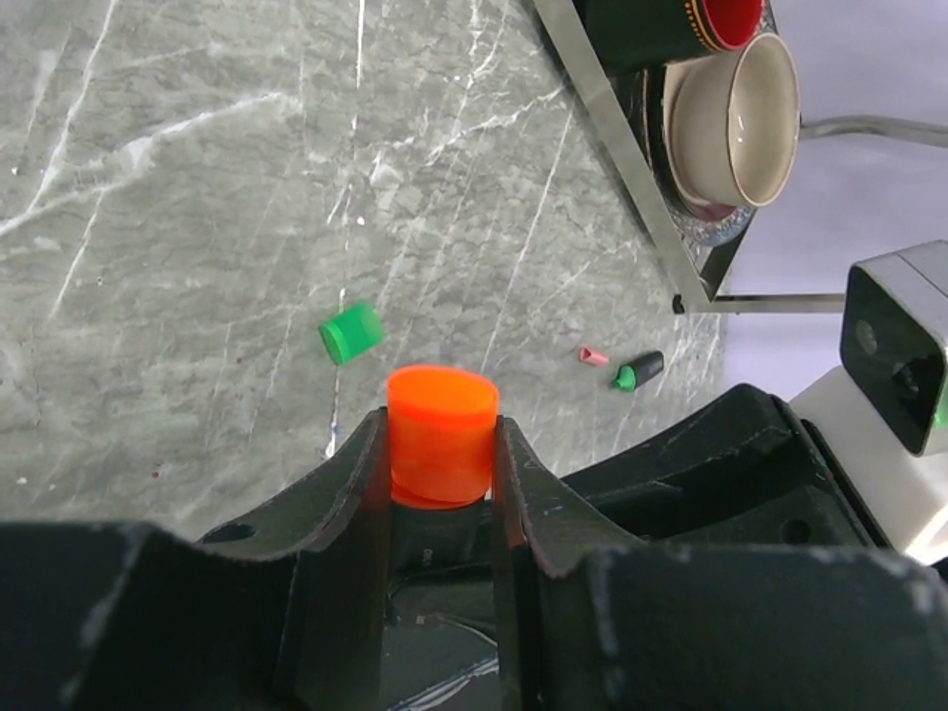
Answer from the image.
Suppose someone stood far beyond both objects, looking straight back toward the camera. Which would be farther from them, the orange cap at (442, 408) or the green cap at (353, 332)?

the orange cap

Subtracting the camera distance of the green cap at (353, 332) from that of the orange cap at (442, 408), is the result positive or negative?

negative

